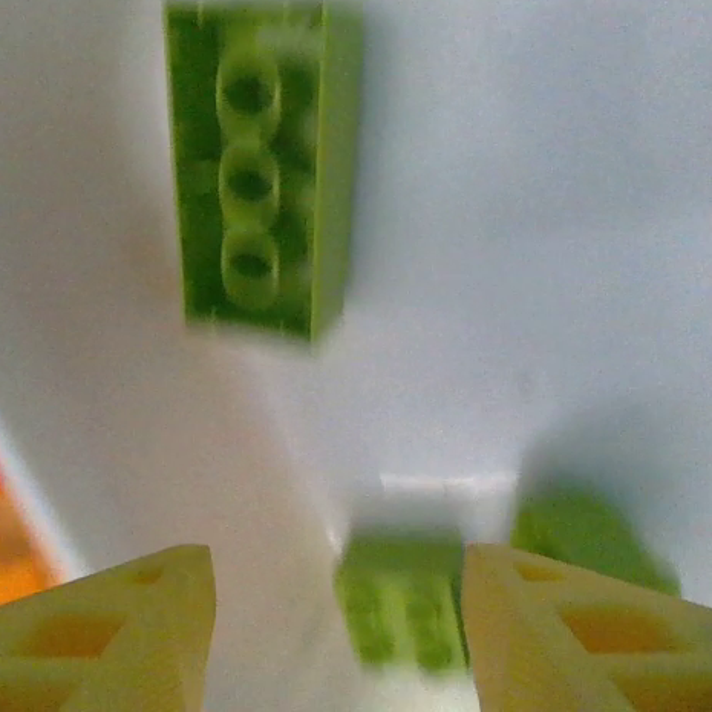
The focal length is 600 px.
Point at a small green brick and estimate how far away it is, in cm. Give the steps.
Location: (398, 585)
Edge pixels: (401, 538), (401, 665)
Span in pixels = 665 − 538 = 127 px
Physical span ≈ 3.3 cm
Distance = focal length × physical span / span in pixels = 600 × 3.3 / 127 = 15.6 cm
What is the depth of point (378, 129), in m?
0.12
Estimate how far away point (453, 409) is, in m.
0.15
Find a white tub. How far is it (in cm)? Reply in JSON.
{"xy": [582, 297], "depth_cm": 12.5}
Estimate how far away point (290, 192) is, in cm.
12.1
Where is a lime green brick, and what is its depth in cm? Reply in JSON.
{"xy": [262, 72], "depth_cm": 11.3}
